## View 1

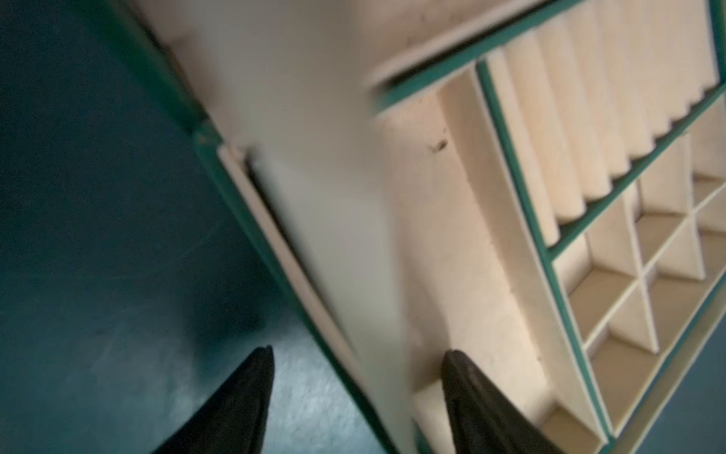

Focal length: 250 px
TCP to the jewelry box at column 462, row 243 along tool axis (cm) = 1.8
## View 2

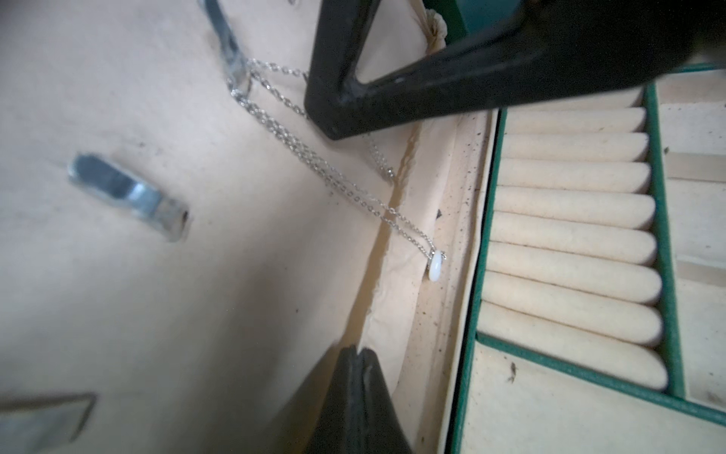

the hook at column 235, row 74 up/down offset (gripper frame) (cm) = up: 9.0
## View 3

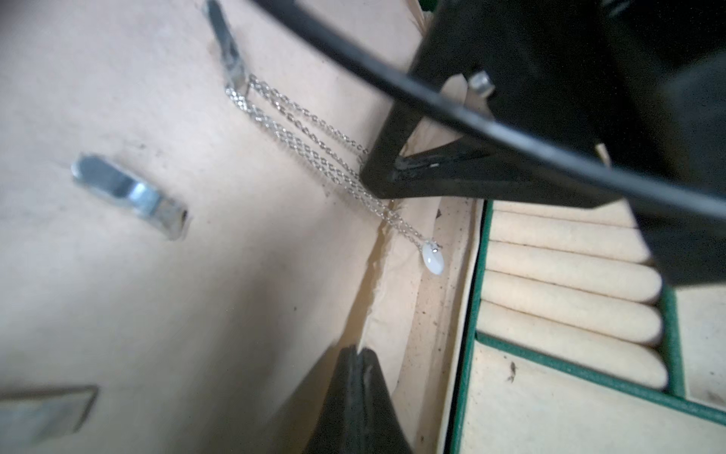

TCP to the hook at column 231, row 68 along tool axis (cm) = 2.3
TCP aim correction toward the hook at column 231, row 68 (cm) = left: 3.8, up: 9.2
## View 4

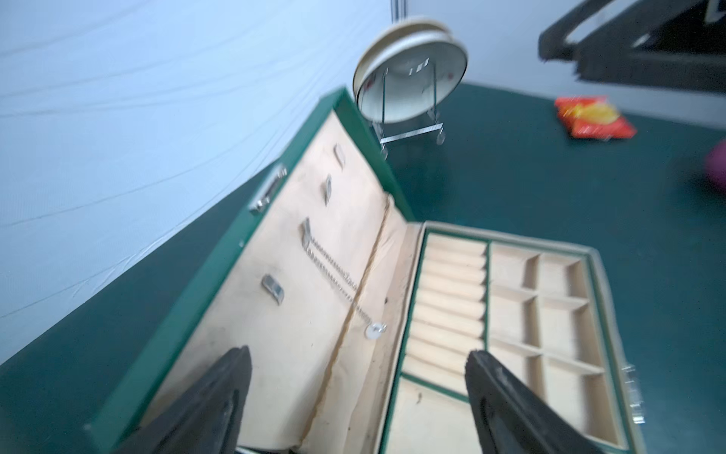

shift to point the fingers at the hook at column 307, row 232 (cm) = left: 3.5, up: 0.5
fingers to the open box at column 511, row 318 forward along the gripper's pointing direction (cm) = 12.1
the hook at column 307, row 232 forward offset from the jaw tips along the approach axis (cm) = 8.7
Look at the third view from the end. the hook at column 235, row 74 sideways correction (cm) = left: 3.6
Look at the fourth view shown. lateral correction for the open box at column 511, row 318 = right
